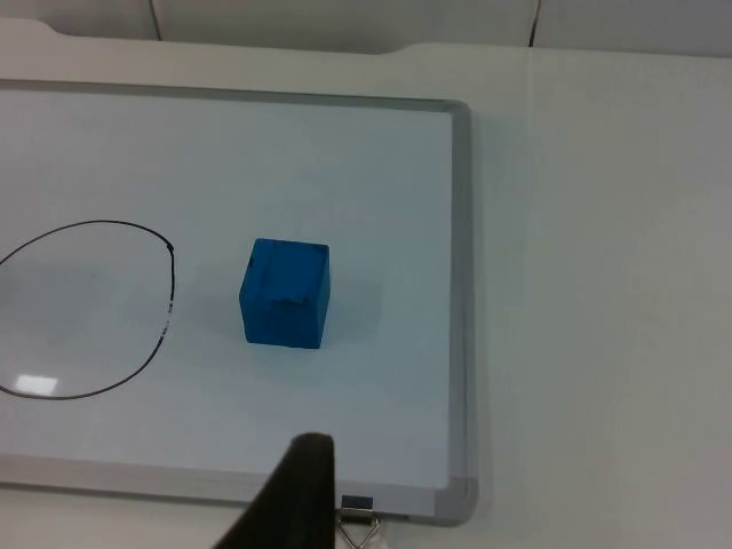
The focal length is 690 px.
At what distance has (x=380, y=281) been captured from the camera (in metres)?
0.50

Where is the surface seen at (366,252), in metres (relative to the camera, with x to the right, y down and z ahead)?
(0.002, -0.031, 0.516)

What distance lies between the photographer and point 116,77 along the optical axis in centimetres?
67.6

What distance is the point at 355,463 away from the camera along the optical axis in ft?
1.33

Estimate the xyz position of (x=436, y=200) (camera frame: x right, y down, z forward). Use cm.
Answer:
(5.7, -7.5, 55.3)

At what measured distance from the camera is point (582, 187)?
571 mm

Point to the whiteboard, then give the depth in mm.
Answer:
(344, 149), 595 mm

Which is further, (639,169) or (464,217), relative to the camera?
(639,169)

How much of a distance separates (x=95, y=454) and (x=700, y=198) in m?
0.48

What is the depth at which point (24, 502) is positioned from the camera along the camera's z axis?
0.40 m

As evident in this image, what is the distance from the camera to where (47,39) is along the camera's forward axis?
28.44 inches

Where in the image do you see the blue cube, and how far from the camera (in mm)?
(286,293), 425 mm

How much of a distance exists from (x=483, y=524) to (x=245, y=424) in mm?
150

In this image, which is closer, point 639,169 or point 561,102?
point 639,169

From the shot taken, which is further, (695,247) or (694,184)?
(694,184)

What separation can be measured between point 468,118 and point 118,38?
16.40 inches

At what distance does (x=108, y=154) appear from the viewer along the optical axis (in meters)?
0.59

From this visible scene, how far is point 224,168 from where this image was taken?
1.896ft

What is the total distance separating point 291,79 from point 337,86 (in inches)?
1.84
